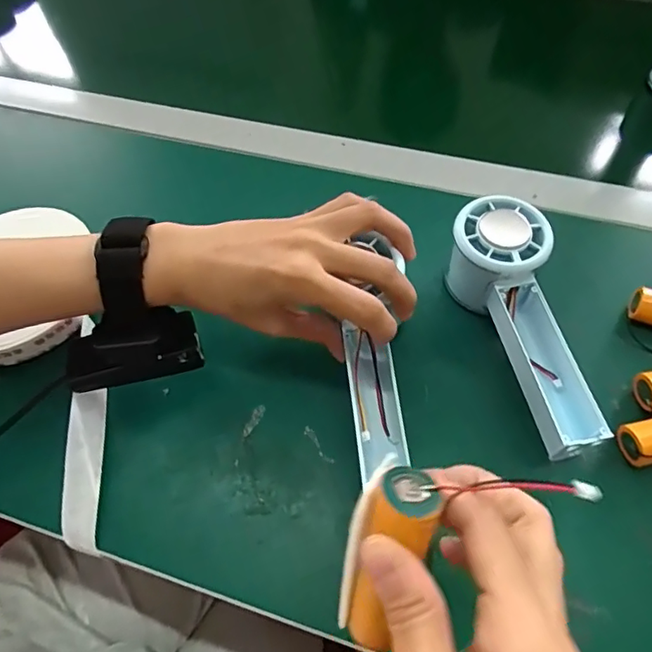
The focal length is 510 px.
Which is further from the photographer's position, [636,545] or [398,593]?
[636,545]

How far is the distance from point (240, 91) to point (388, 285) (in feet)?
2.79

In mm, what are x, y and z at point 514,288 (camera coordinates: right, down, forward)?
(115, -24, 310)

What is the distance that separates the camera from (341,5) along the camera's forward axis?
803 millimetres

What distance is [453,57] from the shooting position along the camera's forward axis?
0.99 meters

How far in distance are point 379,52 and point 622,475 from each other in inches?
36.11

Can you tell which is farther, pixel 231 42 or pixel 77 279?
pixel 231 42

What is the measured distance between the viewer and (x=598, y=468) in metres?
0.30

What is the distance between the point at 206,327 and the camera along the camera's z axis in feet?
1.06

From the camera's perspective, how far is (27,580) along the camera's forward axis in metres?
0.44

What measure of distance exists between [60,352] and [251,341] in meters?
0.13

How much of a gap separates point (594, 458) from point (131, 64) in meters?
0.92

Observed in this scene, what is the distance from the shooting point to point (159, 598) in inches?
17.72

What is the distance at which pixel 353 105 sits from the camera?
1092 millimetres

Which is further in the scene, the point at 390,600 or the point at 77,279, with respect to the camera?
the point at 77,279

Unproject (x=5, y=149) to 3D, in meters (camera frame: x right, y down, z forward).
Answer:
(-0.297, -0.166, 0.464)

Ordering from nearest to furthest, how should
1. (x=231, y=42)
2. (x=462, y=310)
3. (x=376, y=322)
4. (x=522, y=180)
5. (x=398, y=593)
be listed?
(x=398, y=593) < (x=376, y=322) < (x=462, y=310) < (x=522, y=180) < (x=231, y=42)

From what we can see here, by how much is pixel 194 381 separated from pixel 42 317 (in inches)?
3.71

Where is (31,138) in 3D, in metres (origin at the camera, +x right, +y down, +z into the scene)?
(-0.272, -0.175, 0.460)

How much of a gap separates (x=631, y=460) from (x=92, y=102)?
523mm

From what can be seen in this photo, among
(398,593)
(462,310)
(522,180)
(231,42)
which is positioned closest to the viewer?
(398,593)

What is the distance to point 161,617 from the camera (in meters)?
0.45

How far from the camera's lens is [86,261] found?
262mm
